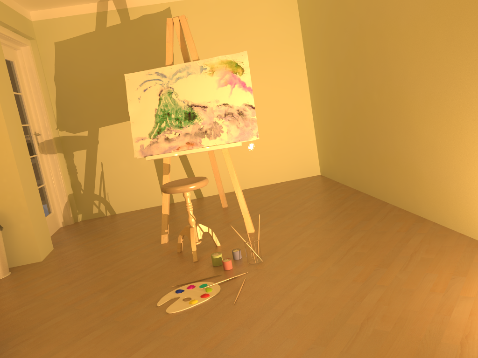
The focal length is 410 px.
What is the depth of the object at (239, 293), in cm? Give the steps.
Edge pixels: (245, 278), (233, 304)
Physical size ~ 16.3 cm
Apparent size = sqrt((245 - 233)**2 + (304 - 278)**2) = 29 px
Distance from the camera = focal length * physical size / apparent size = 410 * 16.3 / 29 = 230.4 cm
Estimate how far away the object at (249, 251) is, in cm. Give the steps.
Edge pixels: (252, 238), (257, 263)
Physical size ~ 17.2 cm
Apparent size = sqrt((257 - 252)**2 + (263 - 238)**2) = 25 px
Distance from the camera = focal length * physical size / apparent size = 410 * 17.2 / 25 = 282.1 cm
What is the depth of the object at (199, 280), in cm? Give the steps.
Edge pixels: (171, 287), (221, 274)
Physical size ~ 32.1 cm
Apparent size = sqrt((221 - 171)**2 + (287 - 274)**2) = 52 px
Distance from the camera = focal length * physical size / apparent size = 410 * 32.1 / 52 = 253.1 cm
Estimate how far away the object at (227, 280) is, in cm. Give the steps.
Edge pixels: (203, 287), (247, 272)
Physical size ~ 28.2 cm
Apparent size = sqrt((247 - 203)**2 + (287 - 272)**2) = 46 px
Distance from the camera = focal length * physical size / apparent size = 410 * 28.2 / 46 = 251.3 cm
